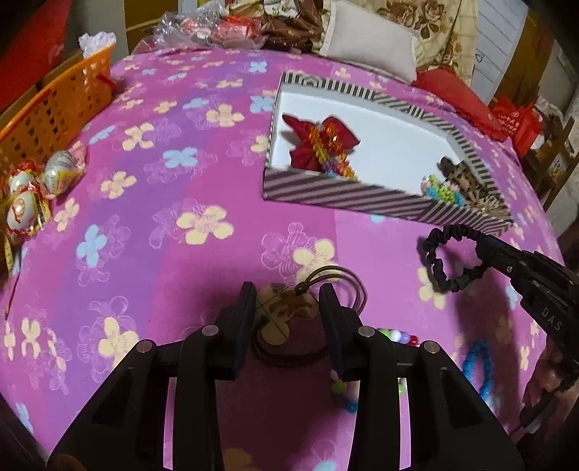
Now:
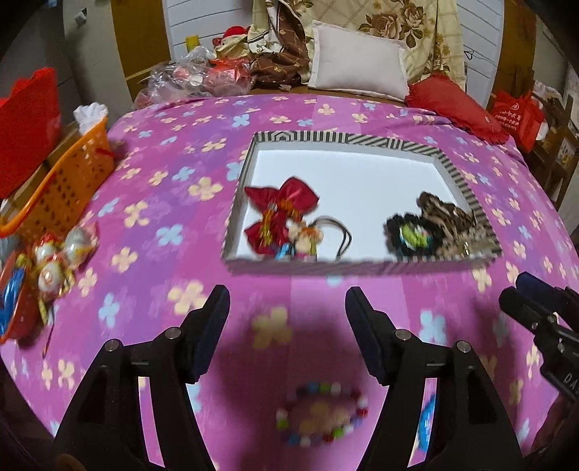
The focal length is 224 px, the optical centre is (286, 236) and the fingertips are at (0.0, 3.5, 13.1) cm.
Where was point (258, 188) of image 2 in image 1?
[296, 119]
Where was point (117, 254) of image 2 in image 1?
[108, 180]
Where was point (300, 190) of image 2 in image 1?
[340, 129]
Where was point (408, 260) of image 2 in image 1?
[448, 205]
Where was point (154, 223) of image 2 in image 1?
[161, 145]
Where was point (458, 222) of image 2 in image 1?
[475, 190]
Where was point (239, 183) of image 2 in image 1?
[276, 110]
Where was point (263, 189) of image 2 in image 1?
[301, 121]
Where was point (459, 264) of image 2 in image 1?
[482, 224]
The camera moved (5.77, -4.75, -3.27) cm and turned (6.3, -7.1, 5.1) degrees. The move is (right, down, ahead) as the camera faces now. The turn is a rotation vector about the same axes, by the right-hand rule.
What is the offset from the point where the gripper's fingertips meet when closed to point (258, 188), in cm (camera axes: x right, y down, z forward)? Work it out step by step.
In image 1: (296, 119)
Lens distortion: significant, but it mostly cancels in the depth
With the camera's turn undone = (296, 119) rotated by (-6.3, 7.1, -5.1) degrees = (314, 146)
Parallax in x = 314 − 258 = 56 px
Pixels from centre = 314 − 286 = 28 px
Depth = (focal length × move right − pixels from centre × move ahead) / parallax = (224 × 5.77 − 28 × (-3.27)) / 56 = (1292.48 − (-91.56)) / 56 = 1384.04 / 56 = 24.7 cm
Right of the camera ≈ -3.2 cm
Down from the camera ≈ -5.4 cm
From the fingertips = (right, down, depth) − fingertips = (-3.2, -5.4, 24.7) − (0.0, 3.5, 13.1) = (-3.2, -8.9, 11.6) cm
Between the fingers? no
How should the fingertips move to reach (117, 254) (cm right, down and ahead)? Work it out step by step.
In image 1: (108, 180)
Lens distortion: too large to triangulate
Estimated depth ≈ 23.6 cm
Right of the camera ≈ -22.7 cm
Down from the camera ≈ 2.4 cm
From the fingertips = (right, down, depth) − fingertips = (-22.7, 2.4, 23.6) − (0.0, 3.5, 13.1) = (-22.7, -1.1, 10.5) cm
Between the fingers? no
